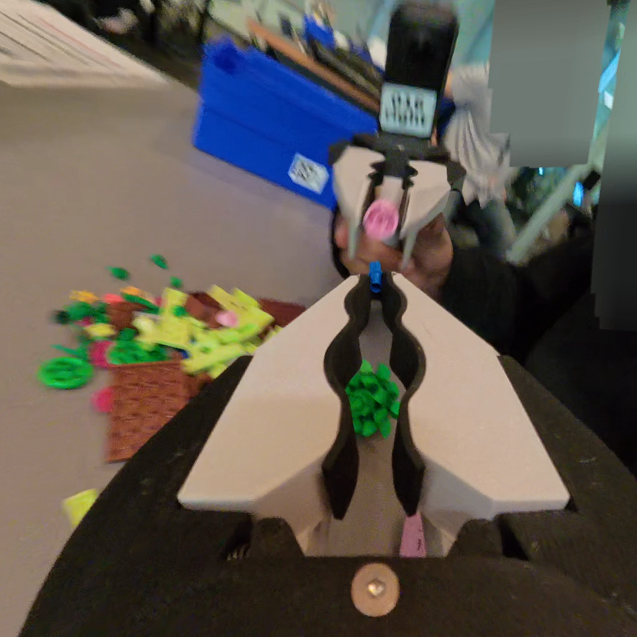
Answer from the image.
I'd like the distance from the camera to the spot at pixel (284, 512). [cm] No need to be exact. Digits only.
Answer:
7
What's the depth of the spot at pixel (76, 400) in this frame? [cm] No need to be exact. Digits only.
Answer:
21
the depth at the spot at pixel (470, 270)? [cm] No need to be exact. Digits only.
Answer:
39
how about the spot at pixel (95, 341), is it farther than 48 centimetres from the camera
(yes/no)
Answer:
no
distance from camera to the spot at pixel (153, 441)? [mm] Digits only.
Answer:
80
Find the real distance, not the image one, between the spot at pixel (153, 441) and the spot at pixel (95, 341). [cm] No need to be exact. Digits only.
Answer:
17
